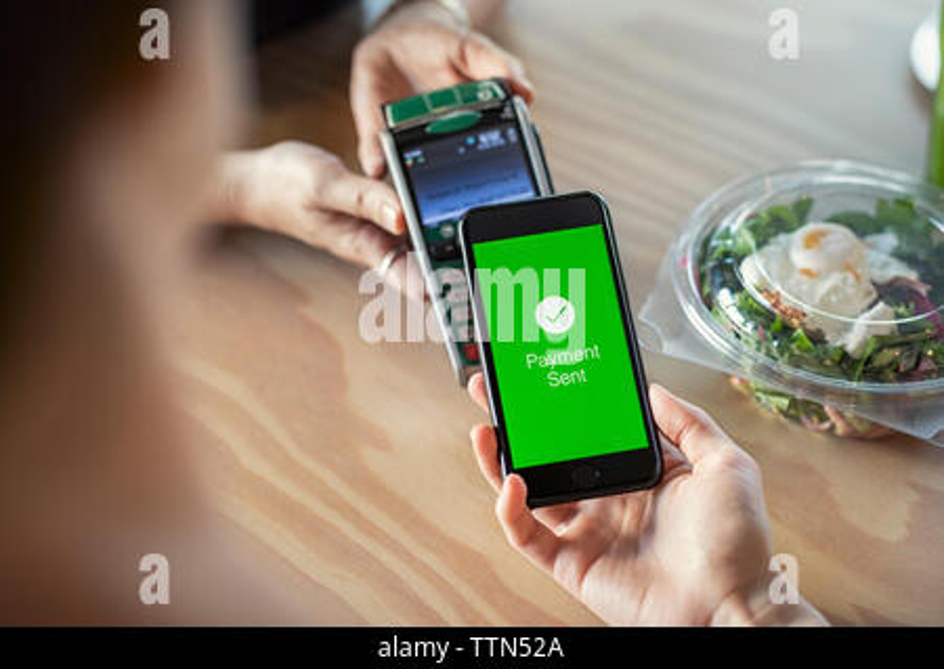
Prompt: how far the green top of terminal at pixel (443, 101) from the point at (817, 498)
Report lengths in centimeters.
Response: 28.3 cm

Prompt: How far into the scene is the green top of terminal, counting from the camera (centimeters)?
Response: 83.9 cm

Prompt: Find the distance between the point at (489, 179) and the camera. Report lengths in centimeters.
Response: 82.8 cm

Prompt: Is the point at (510, 26) more distant from the camera than 140 cm? Write 1 for yes and 0 for no.
Response: 0

